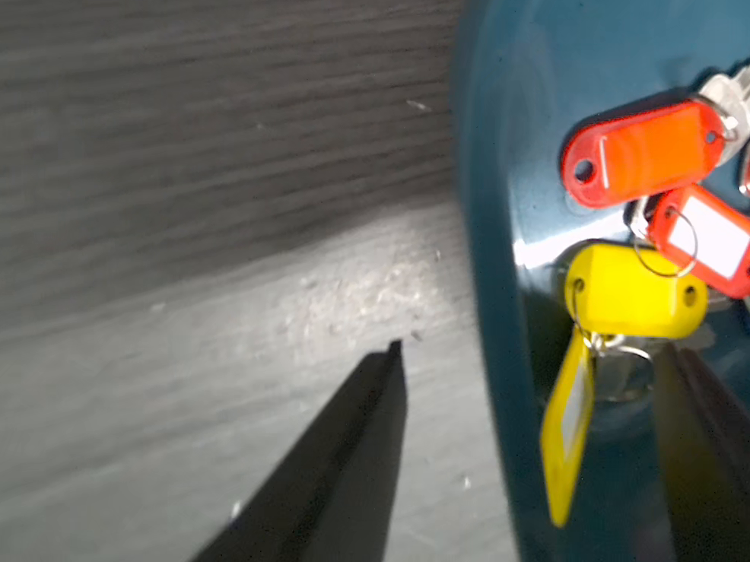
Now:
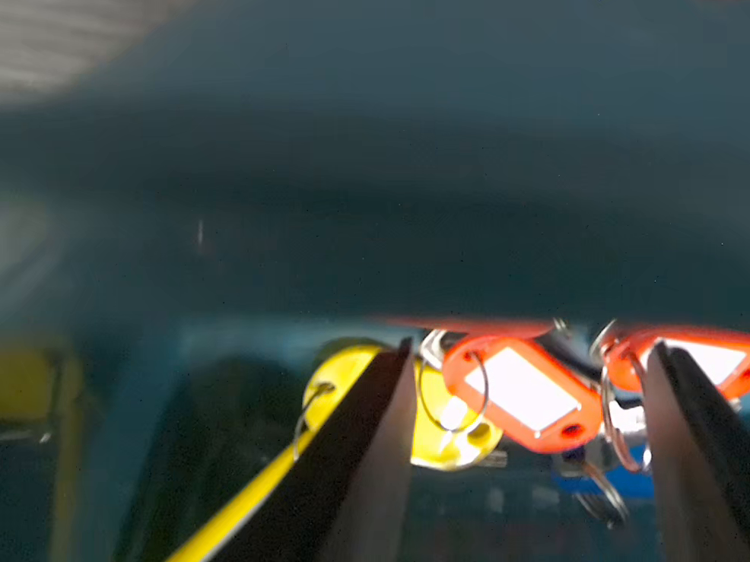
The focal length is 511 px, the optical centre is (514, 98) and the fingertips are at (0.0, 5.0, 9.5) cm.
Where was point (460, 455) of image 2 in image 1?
[685, 322]
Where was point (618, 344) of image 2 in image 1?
out of view
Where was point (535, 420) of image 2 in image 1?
[725, 267]
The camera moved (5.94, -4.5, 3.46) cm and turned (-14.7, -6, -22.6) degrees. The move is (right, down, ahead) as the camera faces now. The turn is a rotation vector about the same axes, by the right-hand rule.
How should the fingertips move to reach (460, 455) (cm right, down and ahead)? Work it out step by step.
Same point in image 1: (685, 322)
Lens distortion: small
Without the rotation = (685, 322) rotated by (14.7, 6, 22.6) degrees = (657, 240)
Disparity in y = 240 − 455 = -215 px
Pixels from centre = 240 − 98 = 142 px
Depth = (focal length × move down − pixels from centre × move ahead) ÷ disparity = (511 × (-4.5) − 142 × 3.46) ÷ (-215) = (-2299.5 − 491.32) ÷ (-215) = -2790.82 ÷ (-215) = 13.0 cm
Right of the camera ≈ -1.4 cm
Down from the camera ≈ 8.5 cm
Offset = (right, down, depth) − fingertips = (-1.4, 8.5, 13.0) − (0.0, 5.0, 9.5) = (-1.4, 3.5, 3.5) cm
Between the fingers? no
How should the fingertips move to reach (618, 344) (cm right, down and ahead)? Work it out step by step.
Same point in image 1: out of view, so can't triangulate
Depth ≈ 12.0 cm
Right of the camera ≈ 2.4 cm
Down from the camera ≈ 5.4 cm
Offset = (right, down, depth) − fingertips = (2.4, 5.4, 12.0) − (0.0, 5.0, 9.5) = (2.4, 0.4, 2.5) cm
Between the fingers? no
